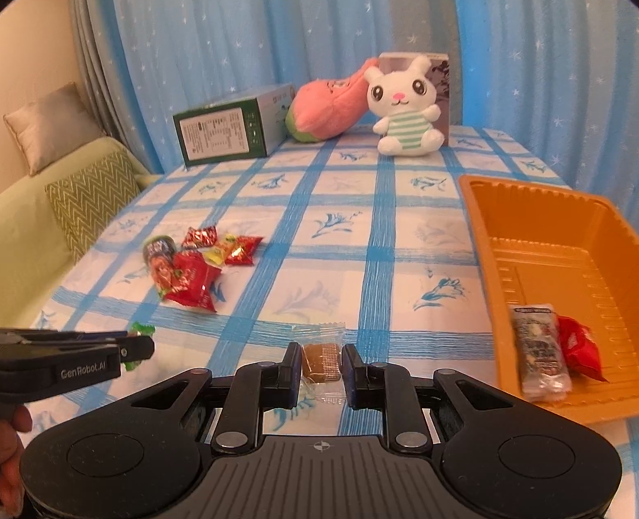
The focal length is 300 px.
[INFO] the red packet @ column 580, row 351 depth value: 162 mm
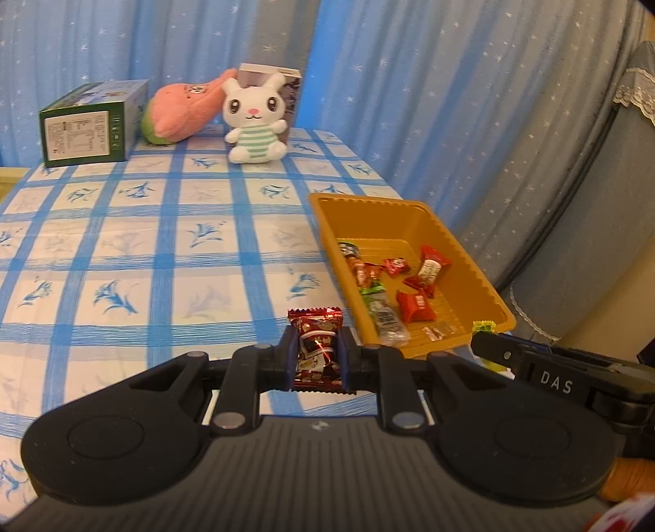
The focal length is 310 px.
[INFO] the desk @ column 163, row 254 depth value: 368 mm
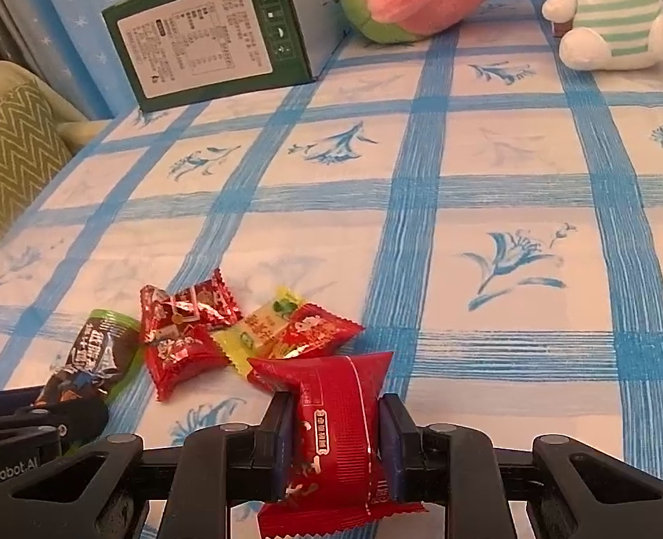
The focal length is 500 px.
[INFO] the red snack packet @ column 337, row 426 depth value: 127 mm
